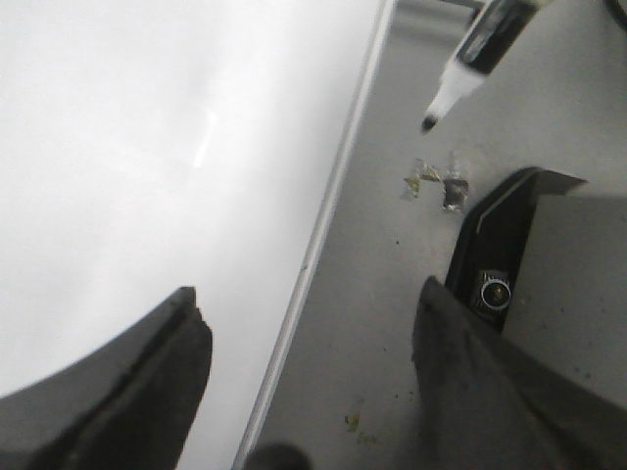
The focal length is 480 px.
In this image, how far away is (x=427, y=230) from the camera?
1.06m

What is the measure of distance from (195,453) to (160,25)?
293mm

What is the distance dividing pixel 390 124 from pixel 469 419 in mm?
1059

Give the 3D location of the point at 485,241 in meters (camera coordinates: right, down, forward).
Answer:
(0.329, 0.054, 0.926)

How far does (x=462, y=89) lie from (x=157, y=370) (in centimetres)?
13.9

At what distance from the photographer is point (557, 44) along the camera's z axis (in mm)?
1084

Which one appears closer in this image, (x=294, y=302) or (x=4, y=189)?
(x=4, y=189)

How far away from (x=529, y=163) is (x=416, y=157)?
0.785ft

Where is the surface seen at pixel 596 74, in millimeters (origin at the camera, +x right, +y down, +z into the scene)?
(617, -303, 1061)

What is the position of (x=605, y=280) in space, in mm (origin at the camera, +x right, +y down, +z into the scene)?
(374, 86, 622)

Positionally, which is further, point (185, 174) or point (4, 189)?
point (185, 174)

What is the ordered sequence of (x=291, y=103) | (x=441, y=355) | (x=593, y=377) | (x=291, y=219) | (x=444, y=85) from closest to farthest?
1. (x=441, y=355)
2. (x=444, y=85)
3. (x=291, y=103)
4. (x=291, y=219)
5. (x=593, y=377)

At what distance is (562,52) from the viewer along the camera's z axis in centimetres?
108.0

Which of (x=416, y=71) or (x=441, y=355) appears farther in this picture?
(x=416, y=71)

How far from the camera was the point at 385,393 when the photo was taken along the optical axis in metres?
1.03

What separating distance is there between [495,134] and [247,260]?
2.866ft

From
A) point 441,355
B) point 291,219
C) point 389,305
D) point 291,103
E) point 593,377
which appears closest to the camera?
point 441,355

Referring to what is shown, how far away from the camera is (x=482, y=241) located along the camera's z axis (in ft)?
3.05

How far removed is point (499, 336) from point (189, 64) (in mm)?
255

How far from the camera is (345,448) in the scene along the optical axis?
1.02m

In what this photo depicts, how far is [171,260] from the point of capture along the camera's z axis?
309mm

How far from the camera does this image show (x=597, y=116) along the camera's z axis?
1047mm

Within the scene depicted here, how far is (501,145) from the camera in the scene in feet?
3.50
